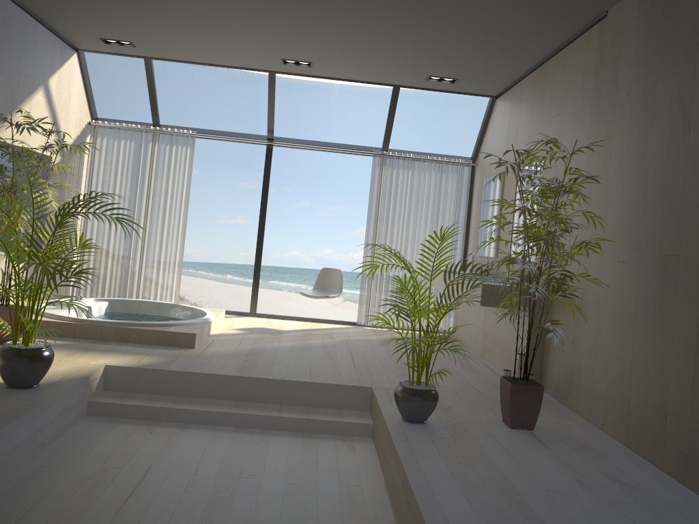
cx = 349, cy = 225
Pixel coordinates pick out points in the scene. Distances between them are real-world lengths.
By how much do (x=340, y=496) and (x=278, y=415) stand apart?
1.03 meters

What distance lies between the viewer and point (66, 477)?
9.56 ft

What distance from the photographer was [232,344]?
5.28m

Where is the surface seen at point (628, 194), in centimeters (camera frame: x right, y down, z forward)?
(169, -19, 365)

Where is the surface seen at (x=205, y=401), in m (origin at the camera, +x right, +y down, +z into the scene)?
(-0.97, 1.19, 4.08)

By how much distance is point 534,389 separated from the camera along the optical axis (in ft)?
11.5

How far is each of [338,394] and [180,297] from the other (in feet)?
43.8

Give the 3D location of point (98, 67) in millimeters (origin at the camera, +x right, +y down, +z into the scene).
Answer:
(-6371, -4011, 15347)

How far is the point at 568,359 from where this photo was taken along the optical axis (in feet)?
13.9

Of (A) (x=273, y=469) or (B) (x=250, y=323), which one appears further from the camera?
(B) (x=250, y=323)

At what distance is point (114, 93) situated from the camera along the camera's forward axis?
1564 cm

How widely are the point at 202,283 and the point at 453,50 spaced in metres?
13.0

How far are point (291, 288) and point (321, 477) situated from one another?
14.3 meters

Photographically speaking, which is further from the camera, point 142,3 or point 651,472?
point 142,3

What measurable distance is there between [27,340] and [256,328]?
3.05 meters

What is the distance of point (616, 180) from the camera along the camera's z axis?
12.5 ft

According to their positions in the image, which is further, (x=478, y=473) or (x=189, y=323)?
(x=189, y=323)

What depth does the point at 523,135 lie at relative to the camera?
566 cm

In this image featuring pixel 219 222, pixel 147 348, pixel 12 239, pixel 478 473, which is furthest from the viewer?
pixel 219 222

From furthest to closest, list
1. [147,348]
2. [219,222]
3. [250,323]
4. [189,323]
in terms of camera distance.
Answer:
[219,222], [250,323], [189,323], [147,348]

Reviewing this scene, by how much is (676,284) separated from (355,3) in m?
2.88

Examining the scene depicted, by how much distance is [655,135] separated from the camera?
11.2ft

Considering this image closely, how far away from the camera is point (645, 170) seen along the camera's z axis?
137 inches
